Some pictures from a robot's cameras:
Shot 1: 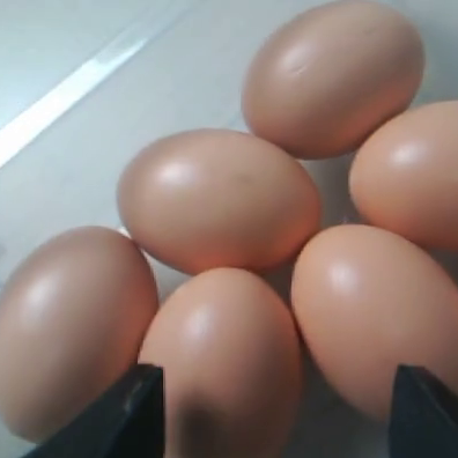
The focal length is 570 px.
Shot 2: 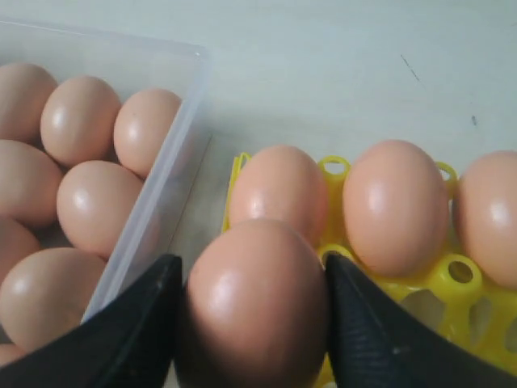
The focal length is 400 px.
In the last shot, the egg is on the right.
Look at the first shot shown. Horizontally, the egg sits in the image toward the right.
